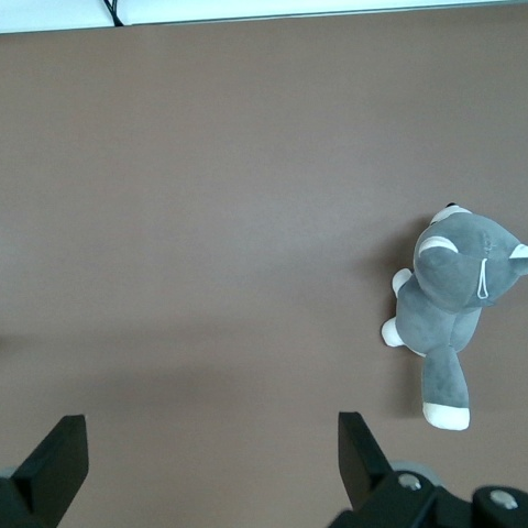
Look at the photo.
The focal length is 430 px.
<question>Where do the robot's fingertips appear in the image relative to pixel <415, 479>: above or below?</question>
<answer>The robot's fingertips appear above pixel <415, 479> in the image.</answer>
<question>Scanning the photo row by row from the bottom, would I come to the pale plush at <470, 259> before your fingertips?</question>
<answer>No.</answer>
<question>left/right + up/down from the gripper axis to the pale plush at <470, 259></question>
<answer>Move the gripper 26.6 centimetres to the right and 3.2 centimetres up.</answer>
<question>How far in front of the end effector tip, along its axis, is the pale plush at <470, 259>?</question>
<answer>That'd be 30.7 centimetres.</answer>
